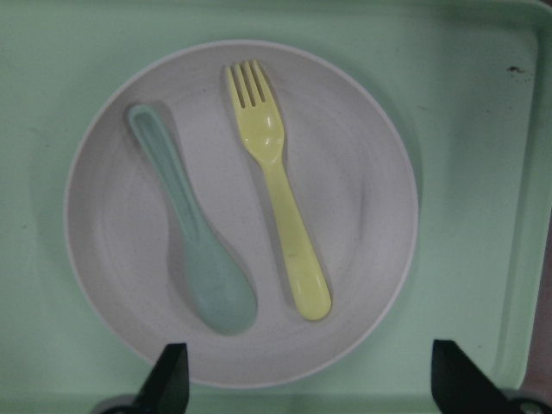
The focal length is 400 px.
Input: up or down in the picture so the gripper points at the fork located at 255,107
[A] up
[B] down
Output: [A] up
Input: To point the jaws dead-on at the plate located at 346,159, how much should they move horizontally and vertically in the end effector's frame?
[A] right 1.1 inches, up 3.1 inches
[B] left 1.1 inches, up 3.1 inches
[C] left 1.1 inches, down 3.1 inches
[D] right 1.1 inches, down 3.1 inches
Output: [A] right 1.1 inches, up 3.1 inches
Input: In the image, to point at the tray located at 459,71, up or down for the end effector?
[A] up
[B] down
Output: [A] up
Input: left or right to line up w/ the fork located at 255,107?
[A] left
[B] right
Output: [A] left
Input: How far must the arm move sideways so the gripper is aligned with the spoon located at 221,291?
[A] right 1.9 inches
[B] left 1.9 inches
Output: [B] left 1.9 inches
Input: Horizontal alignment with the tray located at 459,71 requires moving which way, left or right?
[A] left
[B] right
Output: [B] right
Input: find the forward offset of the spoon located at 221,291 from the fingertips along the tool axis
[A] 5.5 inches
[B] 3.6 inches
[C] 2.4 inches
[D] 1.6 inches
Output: [B] 3.6 inches
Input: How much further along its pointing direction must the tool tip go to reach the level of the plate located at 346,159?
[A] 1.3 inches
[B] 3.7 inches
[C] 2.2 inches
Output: [B] 3.7 inches
